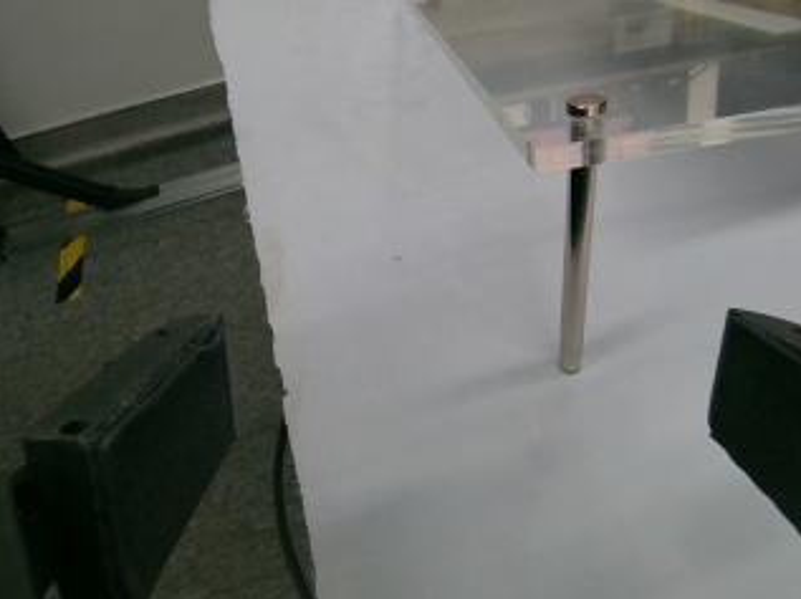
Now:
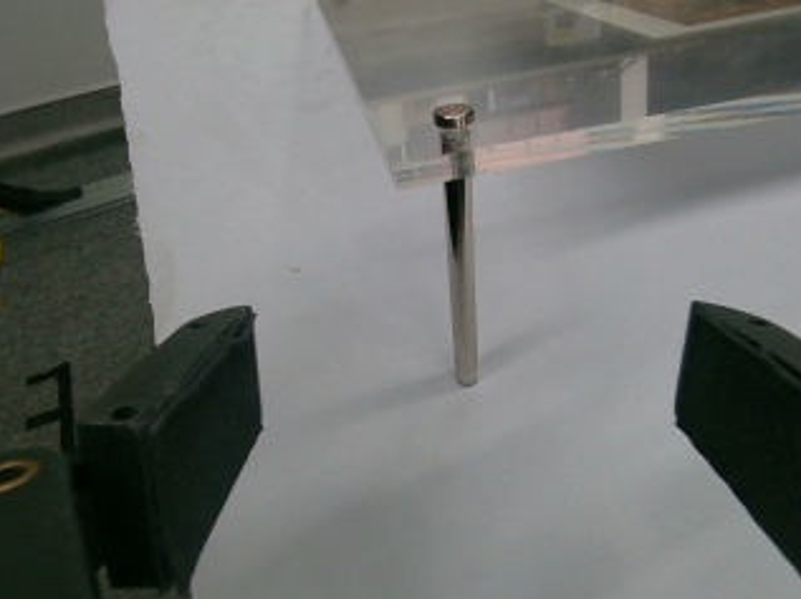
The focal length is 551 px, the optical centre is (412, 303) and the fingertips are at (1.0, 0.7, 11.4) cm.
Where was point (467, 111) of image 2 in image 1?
[600, 102]
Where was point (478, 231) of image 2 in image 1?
[597, 220]
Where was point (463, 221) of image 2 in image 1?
[585, 209]
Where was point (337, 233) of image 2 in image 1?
[437, 225]
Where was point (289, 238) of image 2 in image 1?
[390, 229]
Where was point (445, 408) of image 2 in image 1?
[547, 394]
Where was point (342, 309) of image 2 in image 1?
[444, 296]
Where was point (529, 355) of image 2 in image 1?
[633, 346]
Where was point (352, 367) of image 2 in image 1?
[455, 351]
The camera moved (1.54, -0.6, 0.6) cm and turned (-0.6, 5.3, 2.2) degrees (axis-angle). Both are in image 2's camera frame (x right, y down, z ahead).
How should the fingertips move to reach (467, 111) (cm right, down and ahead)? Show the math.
Same point in image 1: (600, 102)
Lens distortion: small
With the camera's turn undone = (600, 102) rotated by (0.6, -5.3, -2.2) degrees = (538, 95)
Parallax in x = 538 - 467 = 71 px
Pixels from centre = 538 - 412 = 126 px
Depth = (focal length · move right - pixels from centre · move ahead) / parallax = (551 · 1.54 - 126 · 0.6) / 71 = (848.54 - 75.6) / 71 = 772.94 / 71 = 10.9 cm
Right of the camera = (x - centre x) · depth / focal length = (467 - 412) · 10.9 / 551 = 1.1 cm
Down from the camera = (y - centre y) · depth / focal length = (111 - 303) · 10.9 / 551 = -3.8 cm
From the fingertips = (right, down, depth) - fingertips = (1.1, -3.8, 10.9) - (1.0, 0.7, 11.4) = (0.1, -4.5, -0.5) cm
Would closing now pinch that exact spot? no
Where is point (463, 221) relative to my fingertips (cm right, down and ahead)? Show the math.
Same point in image 1: (585, 209)
Lens distortion: small
With the camera's turn undone = (585, 209) rotated by (0.6, -5.3, -2.2) degrees = (527, 200)
Parallax in x = 527 - 463 = 64 px
Pixels from centre = 527 - 412 = 115 px
Depth = (focal length · move right - pixels from centre · move ahead) / parallax = (551 · 1.54 - 115 · 0.6) / 64 = (848.54 - 69) / 64 = 779.54 / 64 = 12.2 cm
Right of the camera = (x - centre x) · depth / focal length = (463 - 412) · 12.2 / 551 = 1.1 cm
Down from the camera = (y - centre y) · depth / focal length = (221 - 303) · 12.2 / 551 = -1.8 cm
From the fingertips = (right, down, depth) - fingertips = (1.1, -1.8, 12.2) - (1.0, 0.7, 11.4) = (0.1, -2.5, 0.8) cm
Would closing now pinch that exact spot? no
